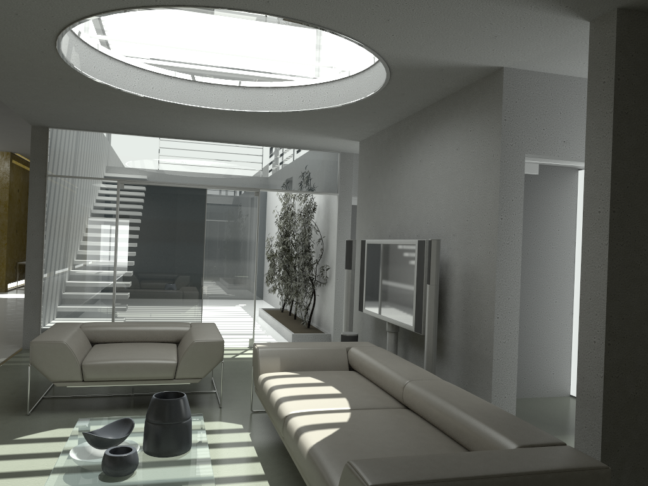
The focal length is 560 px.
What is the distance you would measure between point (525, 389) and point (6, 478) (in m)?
3.48

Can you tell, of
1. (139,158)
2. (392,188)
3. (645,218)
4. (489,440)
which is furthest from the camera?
(139,158)

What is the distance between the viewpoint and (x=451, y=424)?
2844 mm

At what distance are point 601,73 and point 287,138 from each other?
439cm

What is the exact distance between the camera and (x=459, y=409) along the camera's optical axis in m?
2.86

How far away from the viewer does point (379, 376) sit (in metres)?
3.83

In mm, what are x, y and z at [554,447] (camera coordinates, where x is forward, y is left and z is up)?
(2370, -972, -862)

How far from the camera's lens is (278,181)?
24.9 feet

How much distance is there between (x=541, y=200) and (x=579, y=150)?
448mm

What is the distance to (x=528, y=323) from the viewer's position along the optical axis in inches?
166

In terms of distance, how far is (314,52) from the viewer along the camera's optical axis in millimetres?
4624

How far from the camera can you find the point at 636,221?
3.00m

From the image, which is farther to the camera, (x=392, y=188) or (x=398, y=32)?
(x=392, y=188)

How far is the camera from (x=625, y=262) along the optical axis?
2.98 m

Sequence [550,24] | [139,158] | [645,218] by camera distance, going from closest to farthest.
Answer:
[645,218] → [550,24] → [139,158]

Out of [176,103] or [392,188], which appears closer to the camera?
[176,103]

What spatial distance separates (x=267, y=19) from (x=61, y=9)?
1.35m

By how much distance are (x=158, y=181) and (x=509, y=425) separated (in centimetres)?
563

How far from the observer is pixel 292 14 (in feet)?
10.5

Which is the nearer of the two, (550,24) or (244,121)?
(550,24)

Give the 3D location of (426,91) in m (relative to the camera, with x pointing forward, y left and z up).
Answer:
(4.66, -0.85, 1.26)

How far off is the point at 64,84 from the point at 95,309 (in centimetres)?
310

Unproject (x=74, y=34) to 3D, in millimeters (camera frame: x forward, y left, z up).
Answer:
(4310, 1913, 1601)
